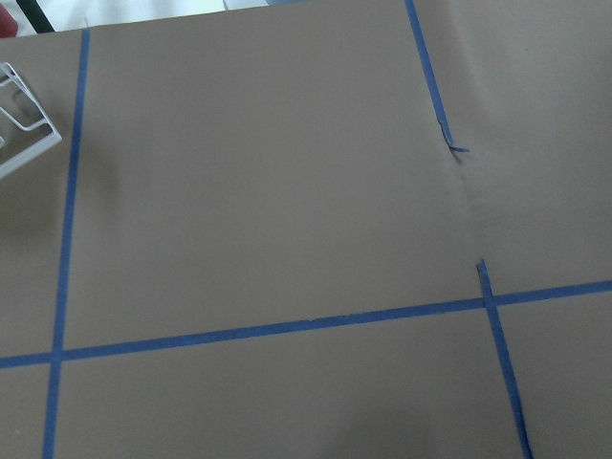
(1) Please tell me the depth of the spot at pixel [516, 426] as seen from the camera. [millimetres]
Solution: Maybe 374 mm.
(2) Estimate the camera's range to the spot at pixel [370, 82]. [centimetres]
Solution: I'd estimate 50.2 cm.
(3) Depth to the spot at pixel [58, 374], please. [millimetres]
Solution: That's 402 mm.
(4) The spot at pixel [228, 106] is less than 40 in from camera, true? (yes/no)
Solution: Yes
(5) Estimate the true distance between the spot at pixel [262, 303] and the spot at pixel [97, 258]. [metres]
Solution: ~0.172 m
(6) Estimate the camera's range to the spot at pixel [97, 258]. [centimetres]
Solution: 44.0 cm or so.
